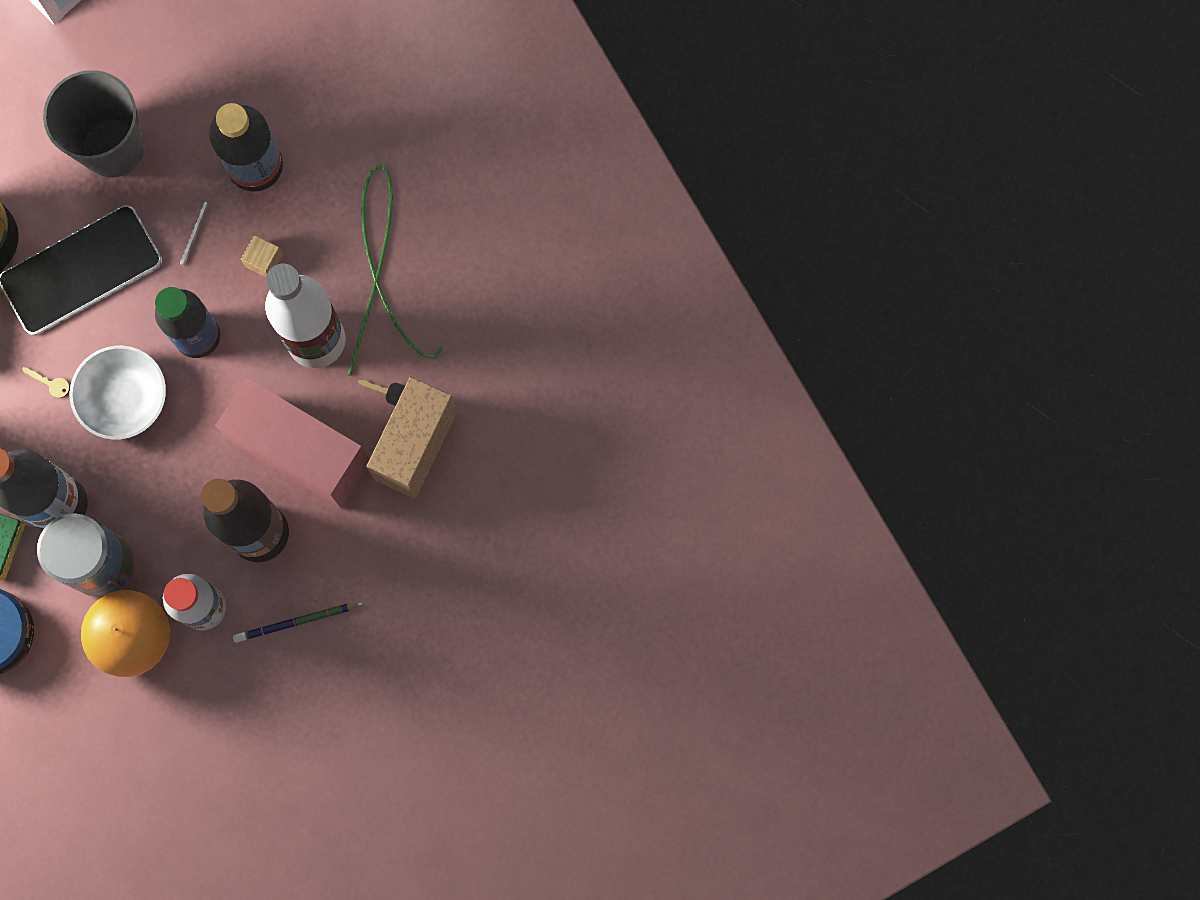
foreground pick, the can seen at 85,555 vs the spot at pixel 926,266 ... The can seen at 85,555
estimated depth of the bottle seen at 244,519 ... 1.9 m
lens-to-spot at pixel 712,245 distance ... 2.1 m
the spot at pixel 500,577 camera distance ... 2.1 m
